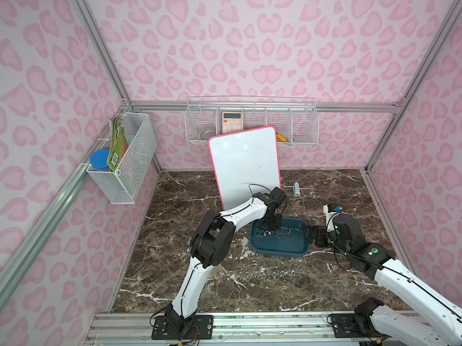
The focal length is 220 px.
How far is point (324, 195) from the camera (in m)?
1.121
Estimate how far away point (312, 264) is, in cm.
89.0
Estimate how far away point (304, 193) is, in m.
1.125
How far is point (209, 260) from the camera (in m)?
0.570
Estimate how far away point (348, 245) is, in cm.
59.5
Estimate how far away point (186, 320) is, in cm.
64.0
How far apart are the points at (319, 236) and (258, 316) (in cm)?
36.8
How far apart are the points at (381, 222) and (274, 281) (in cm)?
57.2
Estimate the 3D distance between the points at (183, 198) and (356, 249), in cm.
82.5
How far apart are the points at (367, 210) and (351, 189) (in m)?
0.136
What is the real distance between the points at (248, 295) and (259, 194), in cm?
38.5
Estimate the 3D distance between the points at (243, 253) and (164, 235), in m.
0.363
